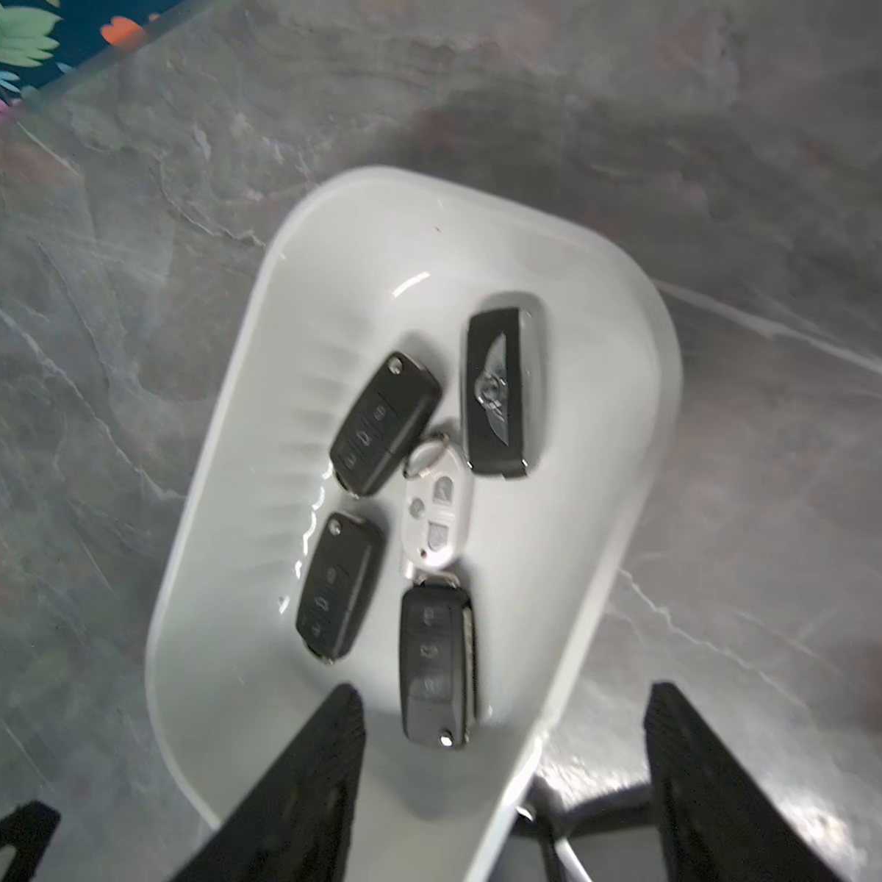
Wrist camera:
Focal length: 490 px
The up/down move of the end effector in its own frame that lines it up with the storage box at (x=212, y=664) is 90 mm down.
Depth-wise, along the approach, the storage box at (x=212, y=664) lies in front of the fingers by 84 mm.
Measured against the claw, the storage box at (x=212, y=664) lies left.
